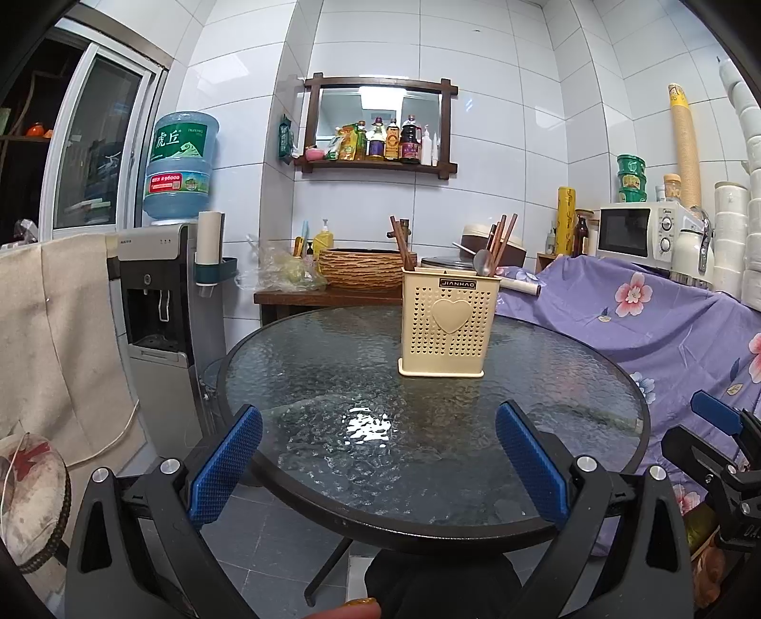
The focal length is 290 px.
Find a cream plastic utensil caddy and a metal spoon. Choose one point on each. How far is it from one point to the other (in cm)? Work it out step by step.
Cream plastic utensil caddy: at (447, 329), depth ≈ 41.1 cm
Metal spoon: at (485, 263), depth ≈ 42.2 cm
Gap in the image plane ≈ 11.9 cm
Depth gap = 42.2 - 41.1 = 1.1 cm
Straight-line distance = √(gap in the image plane² + depth gap²) = √(11.9² + 1.1²) = 12.0 cm
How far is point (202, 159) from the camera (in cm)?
75.0
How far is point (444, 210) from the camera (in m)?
1.337
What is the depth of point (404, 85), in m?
1.109
